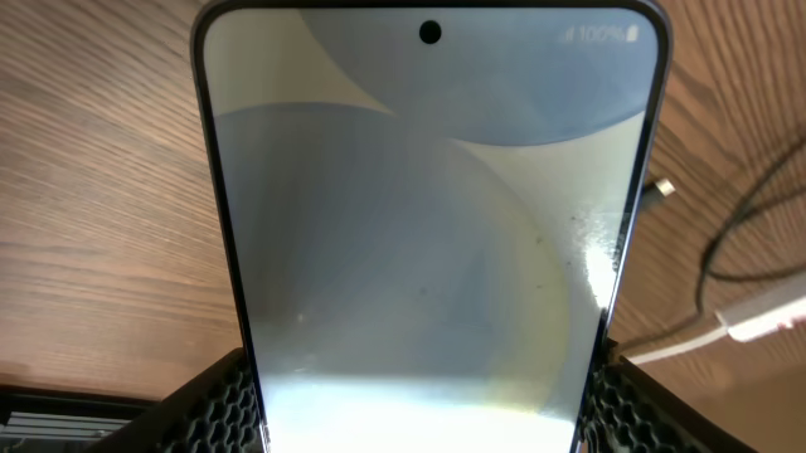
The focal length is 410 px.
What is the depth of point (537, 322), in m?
0.080
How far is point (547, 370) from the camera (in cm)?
8.4
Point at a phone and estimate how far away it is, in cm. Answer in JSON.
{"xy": [430, 127], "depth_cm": 6.5}
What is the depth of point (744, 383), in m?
0.719
